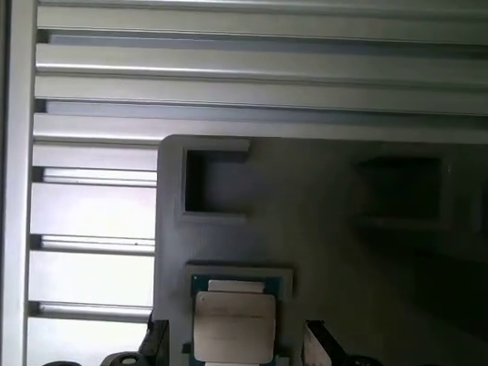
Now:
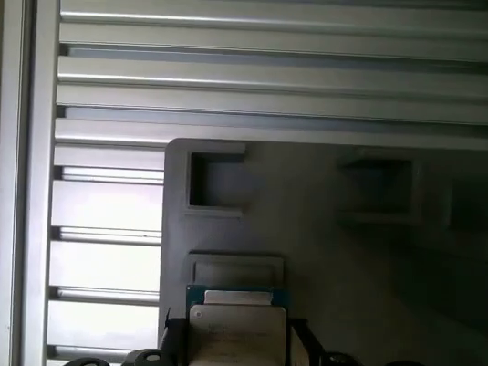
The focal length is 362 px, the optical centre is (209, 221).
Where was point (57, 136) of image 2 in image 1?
[36, 133]
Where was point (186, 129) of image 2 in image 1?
[182, 124]
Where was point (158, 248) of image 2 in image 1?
[151, 258]
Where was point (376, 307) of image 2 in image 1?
[395, 322]
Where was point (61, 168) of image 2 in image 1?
[42, 169]
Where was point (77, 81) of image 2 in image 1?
[58, 72]
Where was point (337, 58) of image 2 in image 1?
[350, 44]
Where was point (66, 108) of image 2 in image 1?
[46, 102]
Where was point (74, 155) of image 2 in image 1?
[56, 155]
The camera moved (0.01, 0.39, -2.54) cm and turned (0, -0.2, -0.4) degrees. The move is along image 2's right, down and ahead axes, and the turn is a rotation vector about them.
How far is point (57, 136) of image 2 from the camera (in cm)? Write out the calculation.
In image 1: (36, 133)
Lens distortion: small
With the camera's turn undone = (36, 133) rotated by (0, 0.2, 0.4) degrees = (38, 132)
Shift in x = 38 - 57 = -19 px
Pixels from centre = 38 - 209 = -171 px
Depth = (focal length * move right - pixels from centre * move ahead) / shift = (362 * 0.01 - (-171) * (-2.54)) / (-19) = (3.62 - 434.34) / (-19) = -430.72 / (-19) = 22.7 cm
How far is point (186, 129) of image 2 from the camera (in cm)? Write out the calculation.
In image 1: (182, 124)
Lens distortion: small
With the camera's turn undone = (182, 124) rotated by (0, 0.2, 0.4) degrees = (184, 124)
Shift in y = 124 - 129 = -5 px, too small to triangulate
Depth ~ 23.2 cm
